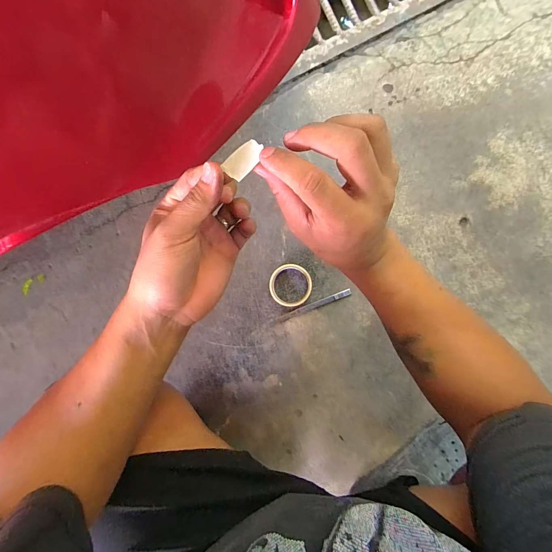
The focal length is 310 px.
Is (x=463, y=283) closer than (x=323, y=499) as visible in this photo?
No

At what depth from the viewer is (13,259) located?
819mm

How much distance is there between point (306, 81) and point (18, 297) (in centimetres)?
90.1

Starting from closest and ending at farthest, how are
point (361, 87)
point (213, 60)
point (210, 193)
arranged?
point (210, 193)
point (213, 60)
point (361, 87)

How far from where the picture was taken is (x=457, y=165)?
665 mm

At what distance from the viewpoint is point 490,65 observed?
0.681m

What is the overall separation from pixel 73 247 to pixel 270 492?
2.404 feet

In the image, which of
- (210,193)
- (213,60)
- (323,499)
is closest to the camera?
(210,193)

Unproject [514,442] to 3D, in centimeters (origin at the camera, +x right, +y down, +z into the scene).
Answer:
(19.2, 13.4, 25.1)

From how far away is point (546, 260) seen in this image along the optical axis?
0.630 m

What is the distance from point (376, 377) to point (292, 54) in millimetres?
592

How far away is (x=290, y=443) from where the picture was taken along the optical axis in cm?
68.0

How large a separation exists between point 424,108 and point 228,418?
0.814 m

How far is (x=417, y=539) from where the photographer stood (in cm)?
25.3

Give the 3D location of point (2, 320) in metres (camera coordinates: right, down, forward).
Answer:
(-0.704, 0.115, 0.803)

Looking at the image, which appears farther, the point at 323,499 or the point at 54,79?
the point at 323,499

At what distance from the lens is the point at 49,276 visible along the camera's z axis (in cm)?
79.5

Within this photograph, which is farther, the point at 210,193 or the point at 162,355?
the point at 162,355

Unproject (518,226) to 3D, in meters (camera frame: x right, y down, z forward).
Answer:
(0.496, -0.101, 0.638)

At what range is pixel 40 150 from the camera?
0.293 metres

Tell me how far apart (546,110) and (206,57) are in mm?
758

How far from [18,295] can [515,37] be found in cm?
131.8

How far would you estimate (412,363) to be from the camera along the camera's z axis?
32.3 centimetres
